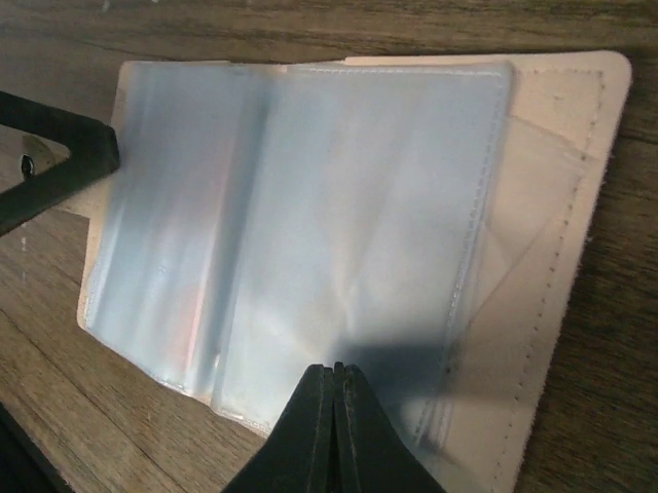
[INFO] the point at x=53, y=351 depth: 177 mm
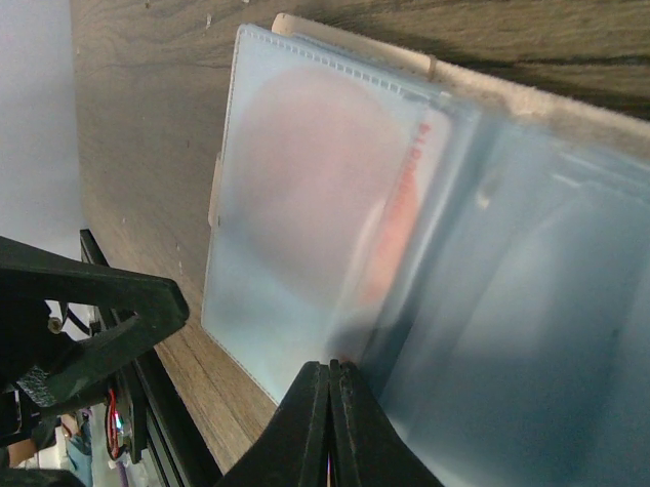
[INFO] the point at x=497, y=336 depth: 64 mm
